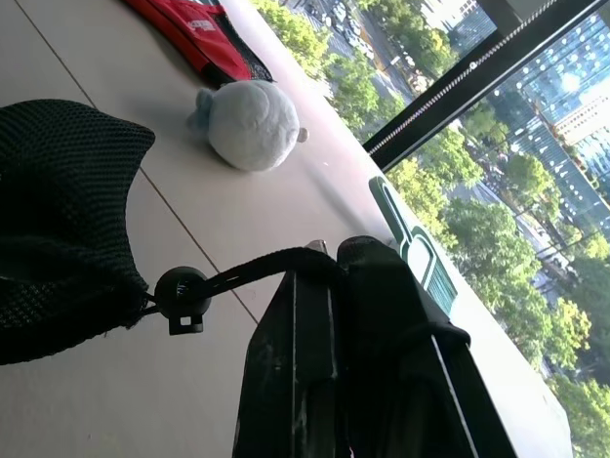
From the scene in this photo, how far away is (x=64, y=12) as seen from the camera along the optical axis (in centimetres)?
30.5

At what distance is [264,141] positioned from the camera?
339mm

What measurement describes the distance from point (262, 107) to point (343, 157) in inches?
10.07

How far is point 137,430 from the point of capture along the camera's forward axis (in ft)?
0.58

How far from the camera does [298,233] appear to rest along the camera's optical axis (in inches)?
14.66

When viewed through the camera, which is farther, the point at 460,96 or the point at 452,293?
the point at 460,96

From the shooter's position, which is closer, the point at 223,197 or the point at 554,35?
the point at 223,197

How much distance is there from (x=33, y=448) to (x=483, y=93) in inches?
34.48

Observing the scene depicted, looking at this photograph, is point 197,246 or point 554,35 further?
point 554,35

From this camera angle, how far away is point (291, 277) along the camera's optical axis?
0.07 meters

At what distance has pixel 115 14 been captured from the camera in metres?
0.36

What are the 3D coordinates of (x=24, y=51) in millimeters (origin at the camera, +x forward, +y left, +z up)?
(257, 190, 120)

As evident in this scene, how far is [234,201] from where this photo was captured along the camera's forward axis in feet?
1.08

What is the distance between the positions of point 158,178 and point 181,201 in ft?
0.08

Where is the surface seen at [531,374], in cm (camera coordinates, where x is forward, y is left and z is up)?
(65.3, -38.2, -24.5)

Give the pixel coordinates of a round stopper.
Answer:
(180, 297)

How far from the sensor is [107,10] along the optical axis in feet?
1.15

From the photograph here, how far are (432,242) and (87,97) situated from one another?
0.47m
